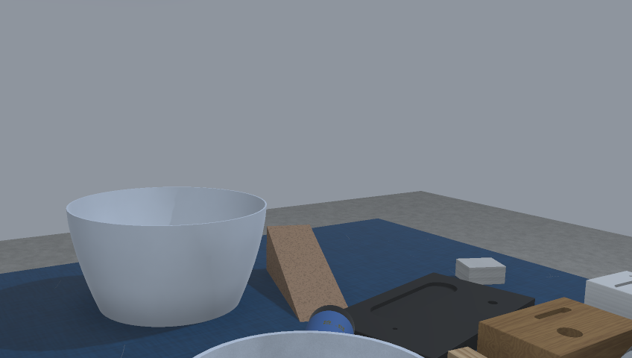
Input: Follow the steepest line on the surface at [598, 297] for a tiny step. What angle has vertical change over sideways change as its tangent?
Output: About 90 deg.
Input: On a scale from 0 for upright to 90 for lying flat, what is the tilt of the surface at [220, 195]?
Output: About 5 deg.
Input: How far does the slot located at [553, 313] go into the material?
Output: About 0.5cm.
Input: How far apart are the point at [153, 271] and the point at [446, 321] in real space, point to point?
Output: About 29.1cm.
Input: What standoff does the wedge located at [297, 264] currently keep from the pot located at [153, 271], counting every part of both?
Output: About 3.6cm.
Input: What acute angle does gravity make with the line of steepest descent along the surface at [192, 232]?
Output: About 5 deg.
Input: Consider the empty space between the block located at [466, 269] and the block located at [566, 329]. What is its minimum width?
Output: About 14.1cm.
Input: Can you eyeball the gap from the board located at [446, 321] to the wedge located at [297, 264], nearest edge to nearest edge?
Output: About 0.4cm.
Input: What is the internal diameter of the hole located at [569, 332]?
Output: About 2.2cm.
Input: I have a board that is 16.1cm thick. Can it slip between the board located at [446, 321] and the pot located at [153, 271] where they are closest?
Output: Nope.
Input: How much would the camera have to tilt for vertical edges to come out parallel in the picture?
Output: About 9 deg.
